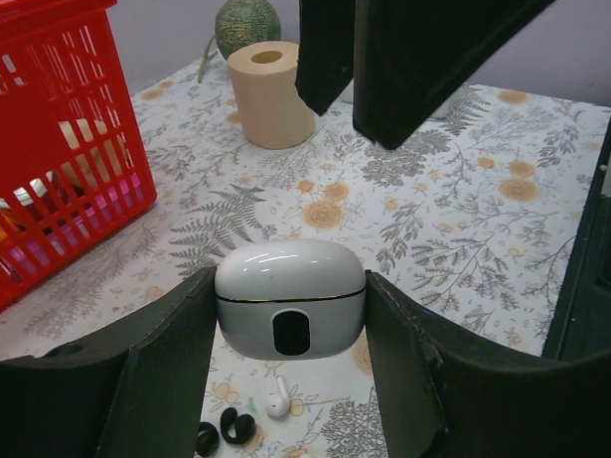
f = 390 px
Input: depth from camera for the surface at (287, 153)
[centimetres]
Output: 52.7 cm
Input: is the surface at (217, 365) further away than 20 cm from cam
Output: yes
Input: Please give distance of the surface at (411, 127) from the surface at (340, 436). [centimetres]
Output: 25.4 cm
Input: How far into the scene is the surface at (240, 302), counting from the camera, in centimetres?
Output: 12.8 cm
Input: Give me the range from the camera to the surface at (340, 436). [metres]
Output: 0.276 m
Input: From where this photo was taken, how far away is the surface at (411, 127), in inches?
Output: 3.4 in
